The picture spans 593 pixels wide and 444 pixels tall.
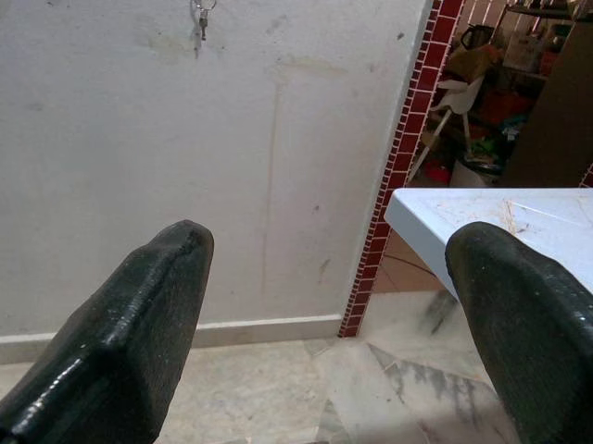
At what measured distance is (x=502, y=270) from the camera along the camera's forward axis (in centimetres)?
7.7

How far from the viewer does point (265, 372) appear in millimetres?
1054

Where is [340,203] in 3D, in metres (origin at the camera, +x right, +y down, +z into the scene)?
(0.115, -0.029, 0.981)

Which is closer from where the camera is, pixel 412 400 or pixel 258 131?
pixel 258 131

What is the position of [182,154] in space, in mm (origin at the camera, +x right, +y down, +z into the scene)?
(-252, -133, 826)

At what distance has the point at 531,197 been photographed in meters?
0.56

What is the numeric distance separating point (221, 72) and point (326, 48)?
227 millimetres

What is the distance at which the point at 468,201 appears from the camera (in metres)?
0.51

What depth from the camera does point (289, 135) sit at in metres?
0.86

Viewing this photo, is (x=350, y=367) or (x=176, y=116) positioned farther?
(x=350, y=367)

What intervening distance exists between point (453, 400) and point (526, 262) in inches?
46.46

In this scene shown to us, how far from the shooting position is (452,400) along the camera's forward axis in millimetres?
1054

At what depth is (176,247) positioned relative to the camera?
0.08m

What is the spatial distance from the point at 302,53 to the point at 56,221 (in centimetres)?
65.4

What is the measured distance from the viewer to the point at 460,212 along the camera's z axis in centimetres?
47.7

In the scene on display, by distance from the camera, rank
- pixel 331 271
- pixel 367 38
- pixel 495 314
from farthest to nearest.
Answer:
pixel 331 271
pixel 367 38
pixel 495 314

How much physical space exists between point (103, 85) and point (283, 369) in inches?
33.41

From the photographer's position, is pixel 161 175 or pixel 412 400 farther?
pixel 412 400

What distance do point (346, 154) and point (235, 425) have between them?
2.366ft

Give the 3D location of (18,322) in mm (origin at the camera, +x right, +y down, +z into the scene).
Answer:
(-687, 268, 922)

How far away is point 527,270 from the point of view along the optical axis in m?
0.07

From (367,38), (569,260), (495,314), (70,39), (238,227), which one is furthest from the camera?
(238,227)

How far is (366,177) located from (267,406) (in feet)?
2.13
